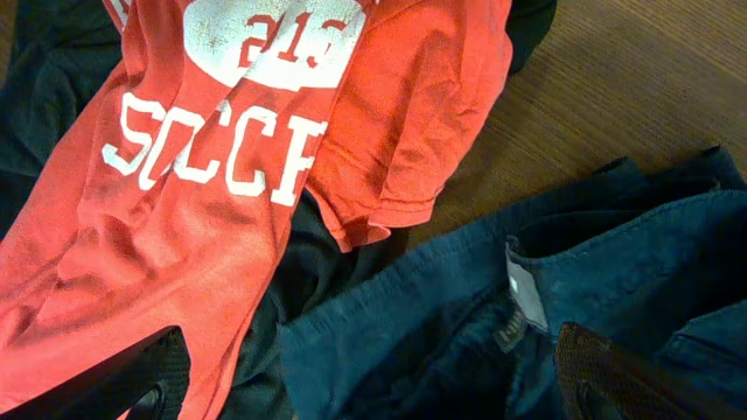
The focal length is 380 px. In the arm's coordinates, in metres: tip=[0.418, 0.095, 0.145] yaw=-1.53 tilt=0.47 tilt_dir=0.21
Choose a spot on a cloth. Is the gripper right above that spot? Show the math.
Cloth: at (392, 355)
Where the gripper would land: (391, 269)
Gap right in the image ≈ 0.001 m
Gap up in the image ≈ -0.055 m
Image right, in the arm's axes = (cos(yaw), sin(yaw)) = (cos(-1.53), sin(-1.53)) = (0.041, -0.999)
Image up, in the arm's axes = (-sin(yaw), cos(yaw)) = (0.999, 0.041)
Move = gap right * image right + gap up * image up = 0.001 * (0.041, -0.999) + (-0.055) * (0.999, 0.041) = (-0.055, -0.003) m
Target = tip + move = (0.418, 0.095) + (-0.055, -0.003) = (0.363, 0.092) m
Distance to move = sqrt((-0.055)^2 + (-0.003)^2) = 0.055 m
Lined up (within 0.02 m)? 0.055 >= 0.02, so no
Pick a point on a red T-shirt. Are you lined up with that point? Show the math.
Red T-shirt: at (144, 245)
Where the gripper would land: (391, 269)
Gap right in the image ≈ -0.150 m
Gap up in the image ≈ 0.013 m
Image right, in the arm's axes = (cos(yaw), sin(yaw)) = (cos(-1.53), sin(-1.53)) = (0.041, -0.999)
Image up, in the arm's axes = (-sin(yaw), cos(yaw)) = (0.999, 0.041)
Move = gap right * image right + gap up * image up = -0.150 * (0.041, -0.999) + 0.013 * (0.999, 0.041) = (0.007, 0.150) m
Target = tip + move = (0.418, 0.095) + (0.007, 0.150) = (0.425, 0.245) m
Distance to move = sqrt(0.007^2 + 0.150^2) = 0.150 m
Lined up (within 0.02 m)? 0.150 >= 0.02, so no
